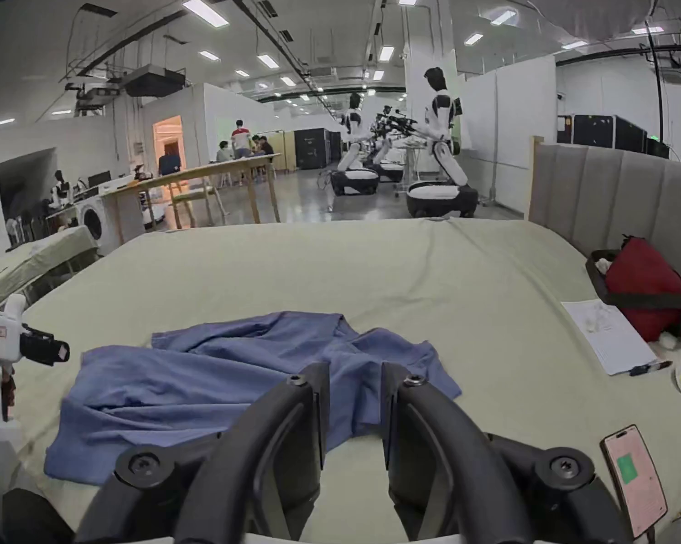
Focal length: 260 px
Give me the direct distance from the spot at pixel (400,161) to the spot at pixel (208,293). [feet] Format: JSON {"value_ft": 16.2}
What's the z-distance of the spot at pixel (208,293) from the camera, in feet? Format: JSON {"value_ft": 1.9}
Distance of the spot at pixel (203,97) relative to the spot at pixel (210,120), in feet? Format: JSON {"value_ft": 2.3}
